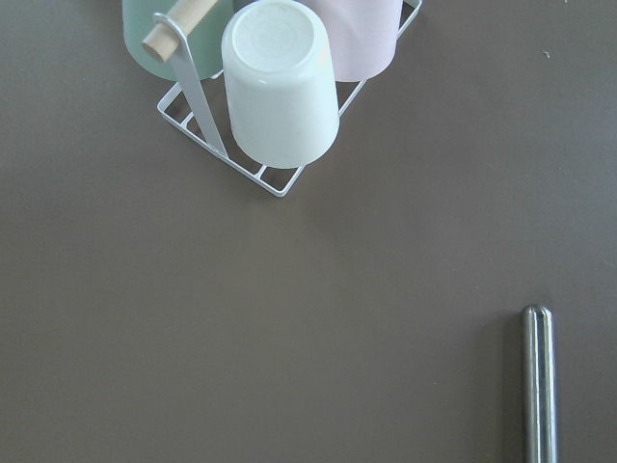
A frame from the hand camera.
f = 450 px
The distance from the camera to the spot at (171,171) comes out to 15 inches.
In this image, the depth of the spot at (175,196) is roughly 15 inches.
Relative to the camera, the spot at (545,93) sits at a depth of 16 inches.
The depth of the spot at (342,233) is 15 inches.
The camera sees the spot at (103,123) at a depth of 15 inches.
